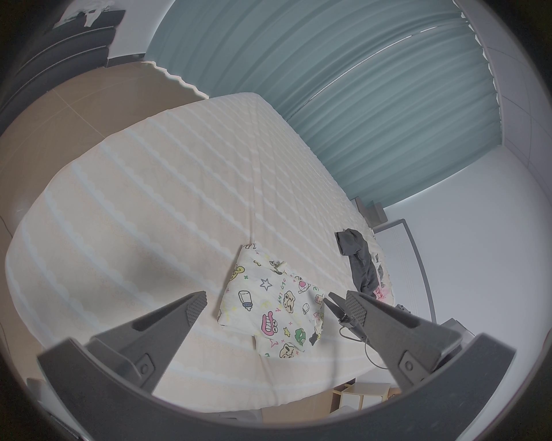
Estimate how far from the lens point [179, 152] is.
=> The depth is 0.309 m.
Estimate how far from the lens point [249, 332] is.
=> The depth is 0.236 m.
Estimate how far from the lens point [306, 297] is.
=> The depth is 0.351 m.
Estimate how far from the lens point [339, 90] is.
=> The depth is 0.931 m.
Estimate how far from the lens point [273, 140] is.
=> The depth is 0.716 m.
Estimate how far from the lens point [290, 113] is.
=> The depth is 1.165 m.
